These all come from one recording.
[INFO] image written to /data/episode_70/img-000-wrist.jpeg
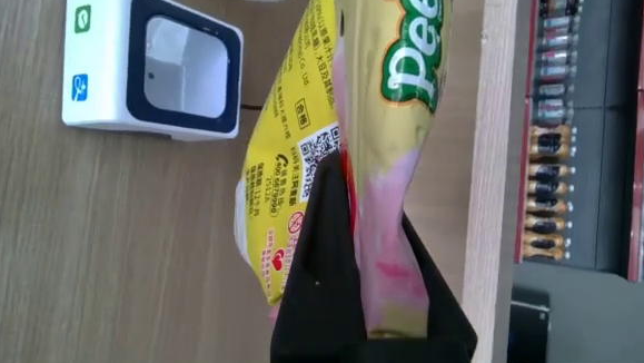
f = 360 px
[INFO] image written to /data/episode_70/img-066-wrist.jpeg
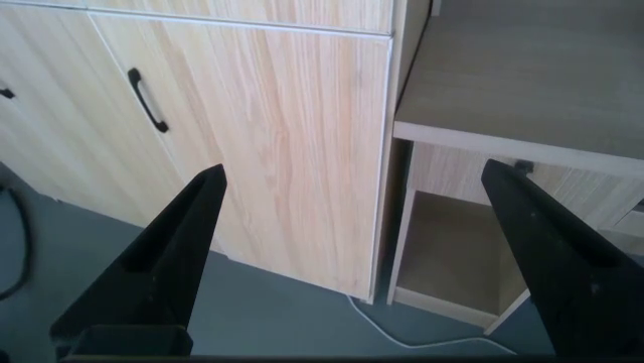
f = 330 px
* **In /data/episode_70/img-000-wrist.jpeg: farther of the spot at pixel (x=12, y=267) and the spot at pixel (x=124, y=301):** spot at pixel (x=124, y=301)
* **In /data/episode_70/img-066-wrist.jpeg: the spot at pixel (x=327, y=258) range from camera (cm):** 82.1
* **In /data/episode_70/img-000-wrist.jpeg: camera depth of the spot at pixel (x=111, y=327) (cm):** 29.3
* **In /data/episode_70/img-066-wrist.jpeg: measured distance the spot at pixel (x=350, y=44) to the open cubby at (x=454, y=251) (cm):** 72.0
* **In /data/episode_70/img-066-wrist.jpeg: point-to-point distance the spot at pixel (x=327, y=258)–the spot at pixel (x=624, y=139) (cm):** 59.8
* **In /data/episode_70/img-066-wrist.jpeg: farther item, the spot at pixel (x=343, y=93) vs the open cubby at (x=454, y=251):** open cubby at (x=454, y=251)
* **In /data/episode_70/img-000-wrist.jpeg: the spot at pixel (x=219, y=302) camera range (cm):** 39.1
